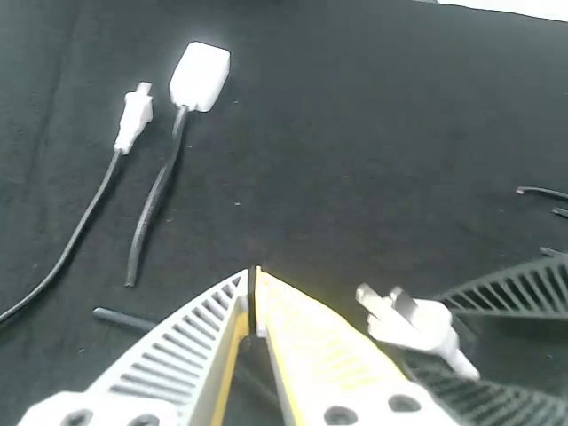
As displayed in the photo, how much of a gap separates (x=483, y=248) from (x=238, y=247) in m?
0.165

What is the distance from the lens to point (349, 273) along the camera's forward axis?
0.803 feet

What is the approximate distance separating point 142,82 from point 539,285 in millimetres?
280

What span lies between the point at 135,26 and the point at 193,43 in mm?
51

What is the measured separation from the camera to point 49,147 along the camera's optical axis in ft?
0.855

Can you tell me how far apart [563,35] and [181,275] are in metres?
0.519

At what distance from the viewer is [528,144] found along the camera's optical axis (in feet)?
1.125

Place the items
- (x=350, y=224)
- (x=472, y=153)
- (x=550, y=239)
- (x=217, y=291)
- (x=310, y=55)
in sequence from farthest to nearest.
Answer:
1. (x=310, y=55)
2. (x=472, y=153)
3. (x=550, y=239)
4. (x=350, y=224)
5. (x=217, y=291)

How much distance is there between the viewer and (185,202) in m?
0.254

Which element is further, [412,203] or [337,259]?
[412,203]

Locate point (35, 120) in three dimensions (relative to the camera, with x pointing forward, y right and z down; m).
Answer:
(0.270, -0.159, -0.058)

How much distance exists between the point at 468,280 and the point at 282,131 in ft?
0.530

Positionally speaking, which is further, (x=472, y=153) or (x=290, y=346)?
(x=472, y=153)

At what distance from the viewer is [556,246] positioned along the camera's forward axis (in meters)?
0.285

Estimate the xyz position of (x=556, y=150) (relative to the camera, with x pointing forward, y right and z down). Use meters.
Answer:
(0.345, 0.241, -0.049)

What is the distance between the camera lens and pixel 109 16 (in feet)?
1.116

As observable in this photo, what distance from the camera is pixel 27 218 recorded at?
0.232 meters

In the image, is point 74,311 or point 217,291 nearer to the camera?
point 217,291

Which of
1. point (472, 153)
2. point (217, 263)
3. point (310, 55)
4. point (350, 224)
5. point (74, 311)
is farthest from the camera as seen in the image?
point (310, 55)

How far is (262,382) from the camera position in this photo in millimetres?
204

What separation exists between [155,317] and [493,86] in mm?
358

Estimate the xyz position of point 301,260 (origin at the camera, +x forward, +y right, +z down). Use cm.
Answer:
(24.5, 1.6, 3.2)

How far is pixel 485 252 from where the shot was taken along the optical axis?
0.891 feet
